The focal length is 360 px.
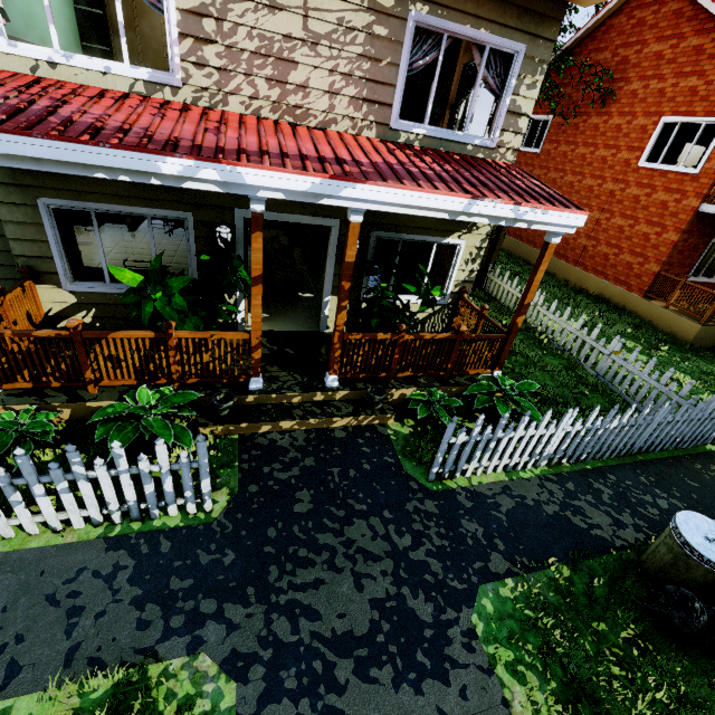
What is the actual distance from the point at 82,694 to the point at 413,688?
8.89ft

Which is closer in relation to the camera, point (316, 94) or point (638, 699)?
point (638, 699)

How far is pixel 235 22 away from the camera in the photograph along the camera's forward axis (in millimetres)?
4594

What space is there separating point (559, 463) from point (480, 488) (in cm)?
168

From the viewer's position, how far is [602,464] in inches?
237

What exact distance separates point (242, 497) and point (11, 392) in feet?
11.1

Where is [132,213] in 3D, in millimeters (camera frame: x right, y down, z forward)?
(-3434, -2190, 5453)

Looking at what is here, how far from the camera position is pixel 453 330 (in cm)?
813

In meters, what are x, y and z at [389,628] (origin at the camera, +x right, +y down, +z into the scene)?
(0.31, 2.67, 3.52)

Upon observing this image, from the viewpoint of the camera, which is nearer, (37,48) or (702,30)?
(37,48)

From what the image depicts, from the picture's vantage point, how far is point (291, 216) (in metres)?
6.02

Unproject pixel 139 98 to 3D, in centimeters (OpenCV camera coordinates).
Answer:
(-282, -333, 461)

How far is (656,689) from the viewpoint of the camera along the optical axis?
3.47 metres

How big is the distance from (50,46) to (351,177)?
665 centimetres

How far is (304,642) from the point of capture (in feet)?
10.9

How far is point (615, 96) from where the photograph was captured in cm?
1285

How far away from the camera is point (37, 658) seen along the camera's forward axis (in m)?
2.94

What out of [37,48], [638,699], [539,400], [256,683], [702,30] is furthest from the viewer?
[702,30]

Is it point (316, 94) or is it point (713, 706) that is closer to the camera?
point (713, 706)

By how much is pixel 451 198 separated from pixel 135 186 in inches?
179

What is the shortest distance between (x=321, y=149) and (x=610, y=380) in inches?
318

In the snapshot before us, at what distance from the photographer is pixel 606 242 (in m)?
13.2

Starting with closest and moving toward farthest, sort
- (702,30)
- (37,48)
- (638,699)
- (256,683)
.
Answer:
(256,683)
(638,699)
(37,48)
(702,30)
